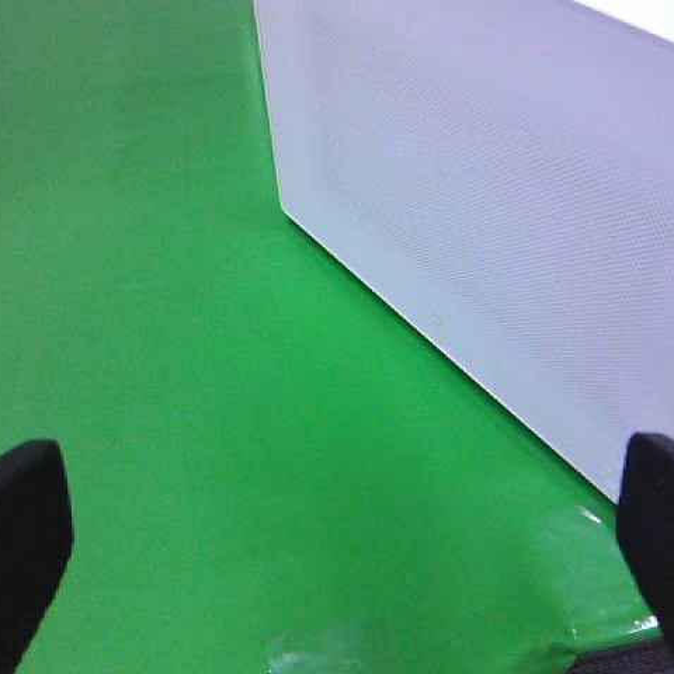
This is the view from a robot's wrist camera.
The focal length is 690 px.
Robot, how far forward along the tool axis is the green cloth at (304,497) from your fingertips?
Approximately 22.8 cm.
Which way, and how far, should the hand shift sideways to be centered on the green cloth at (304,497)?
Estimate: 2.1 cm to the left.
